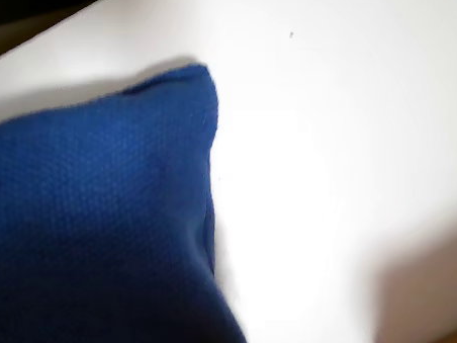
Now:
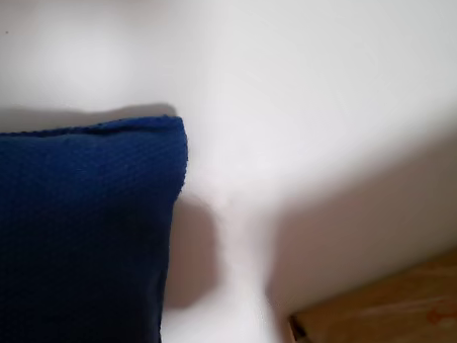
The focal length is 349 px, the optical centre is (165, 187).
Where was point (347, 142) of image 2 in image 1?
[442, 201]
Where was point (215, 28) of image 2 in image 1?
[315, 116]
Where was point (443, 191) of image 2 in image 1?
out of view
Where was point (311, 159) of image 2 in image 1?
[410, 219]
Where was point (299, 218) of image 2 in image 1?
[402, 273]
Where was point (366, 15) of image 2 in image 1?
[451, 90]
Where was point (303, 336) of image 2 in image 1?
out of view
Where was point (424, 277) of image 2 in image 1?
out of view
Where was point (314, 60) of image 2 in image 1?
[407, 133]
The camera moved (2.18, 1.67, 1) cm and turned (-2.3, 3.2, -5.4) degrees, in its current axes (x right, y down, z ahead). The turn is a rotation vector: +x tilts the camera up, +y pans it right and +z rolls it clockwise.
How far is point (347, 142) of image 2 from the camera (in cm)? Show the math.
In image 1: (442, 201)
Lens distortion: small
With the camera's turn undone = (442, 201) rotated by (2.3, -3.2, 5.4) degrees = (409, 211)
Parallax in y = 211 - 142 = 69 px
Pixels from centre = 211 - 187 = 24 px
Depth = (focal length * move down - pixels from centre * move ahead) / parallax = (349 * 1.67 - 24 * 1) / 69 = (582.83 - 24) / 69 = 558.83 / 69 = 8.1 cm
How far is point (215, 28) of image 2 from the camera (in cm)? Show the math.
In image 1: (315, 116)
Lens distortion: small
With the camera's turn undone = (315, 116) rotated by (2.3, -3.2, 5.4) degrees = (300, 116)
Parallax in y = 116 - 28 = 88 px
Pixels from centre = 116 - 187 = -71 px
Depth = (focal length * move down - pixels from centre * move ahead) / parallax = (349 * 1.67 - (-71) * 1) / 88 = (582.83 - (-71)) / 88 = 653.83 / 88 = 7.4 cm
